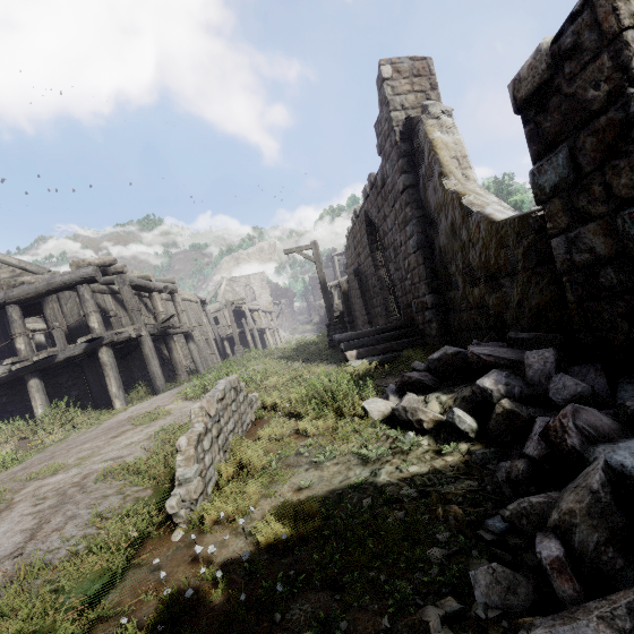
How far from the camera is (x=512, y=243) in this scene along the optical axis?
5.28 metres

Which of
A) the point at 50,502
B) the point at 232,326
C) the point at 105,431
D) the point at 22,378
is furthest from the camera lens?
the point at 232,326

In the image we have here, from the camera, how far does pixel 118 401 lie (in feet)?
38.8

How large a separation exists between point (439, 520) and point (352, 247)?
15.6 meters

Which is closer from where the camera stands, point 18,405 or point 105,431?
point 105,431

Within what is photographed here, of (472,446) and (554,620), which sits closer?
(554,620)

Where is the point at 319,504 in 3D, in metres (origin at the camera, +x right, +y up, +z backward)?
(0.04, -1.81, -3.46)

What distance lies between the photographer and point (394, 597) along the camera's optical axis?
2191 millimetres

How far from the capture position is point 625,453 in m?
2.20

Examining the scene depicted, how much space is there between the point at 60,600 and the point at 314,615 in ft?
6.11

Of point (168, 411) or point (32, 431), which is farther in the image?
point (32, 431)

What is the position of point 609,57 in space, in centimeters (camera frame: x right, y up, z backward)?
(245, 217, -296)

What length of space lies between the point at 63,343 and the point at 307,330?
5609cm

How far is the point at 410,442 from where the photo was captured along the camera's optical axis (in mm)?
4164

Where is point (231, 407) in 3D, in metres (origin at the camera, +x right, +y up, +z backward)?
(-1.32, -1.41, -5.71)

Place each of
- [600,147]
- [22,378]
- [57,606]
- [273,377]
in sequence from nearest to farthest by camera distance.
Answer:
[57,606]
[600,147]
[273,377]
[22,378]

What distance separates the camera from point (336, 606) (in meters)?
2.28

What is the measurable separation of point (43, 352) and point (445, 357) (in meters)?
13.2

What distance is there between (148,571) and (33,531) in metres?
1.71

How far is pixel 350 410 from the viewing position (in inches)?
217

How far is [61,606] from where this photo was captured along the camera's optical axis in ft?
9.03

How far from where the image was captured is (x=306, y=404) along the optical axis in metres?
6.10

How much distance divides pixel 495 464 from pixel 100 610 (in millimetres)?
3365
